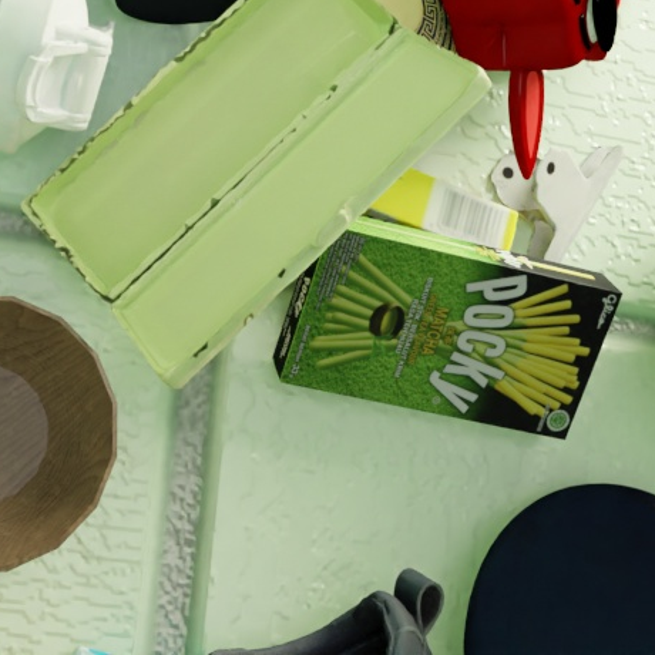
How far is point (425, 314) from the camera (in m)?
0.611
